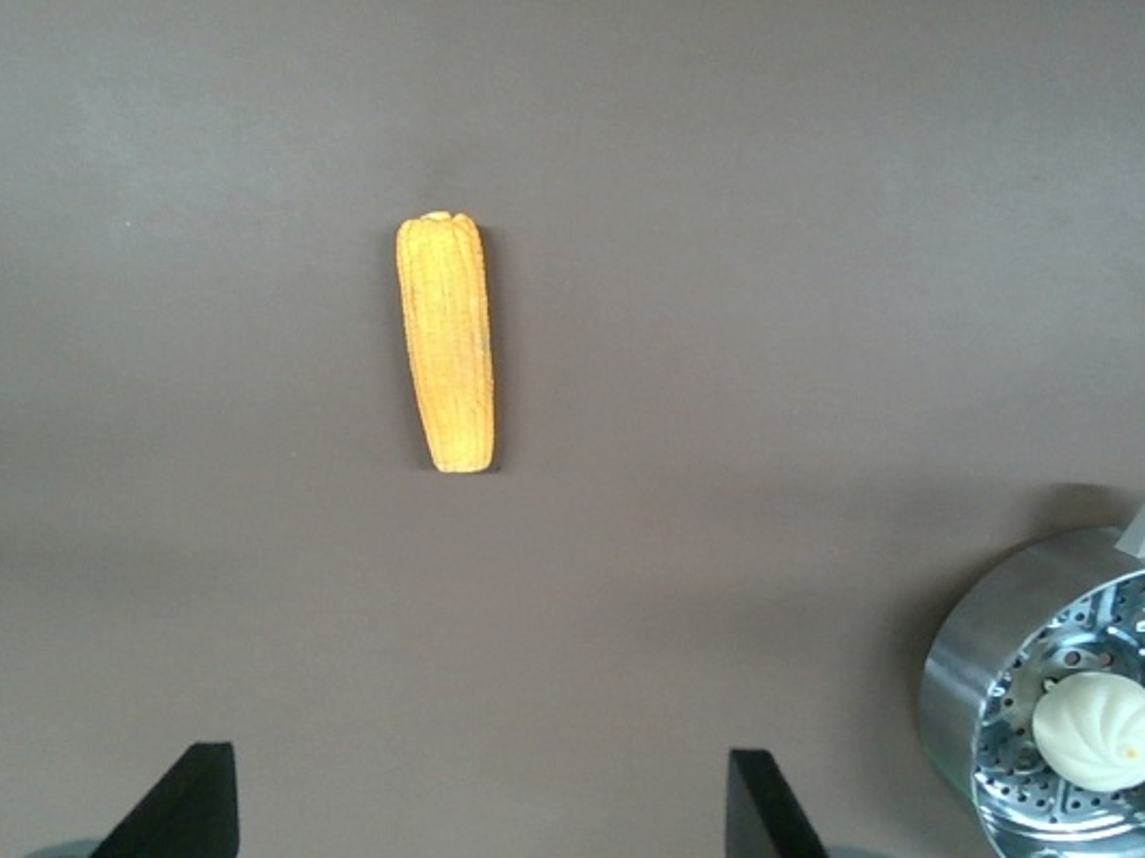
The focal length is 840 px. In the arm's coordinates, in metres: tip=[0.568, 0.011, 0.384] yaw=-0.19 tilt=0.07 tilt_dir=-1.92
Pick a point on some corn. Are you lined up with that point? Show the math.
Corn: pixel (440, 266)
Where the gripper would land: (528, 449)
Error right in the picture ≈ -0.047 m
Error up in the picture ≈ 0.114 m
Picture right, in the arm's axes = (cos(yaw), sin(yaw)) = (cos(-0.19), sin(-0.19)) = (0.982, -0.189)
Picture up, in the arm's axes = (-sin(yaw), cos(yaw)) = (0.189, 0.982)
Move = error right × picture right + error up × picture up = -0.047 × (0.982, -0.189) + 0.114 × (0.189, 0.982) = (-0.025, 0.121) m
Target = tip + move = (0.568, 0.011) + (-0.025, 0.121) = (0.543, 0.132) m
Distance to move = √((-0.025)² + 0.121²) = 0.124 m
Lined up (within 0.02 m)? 0.124 ≥ 0.02, so no
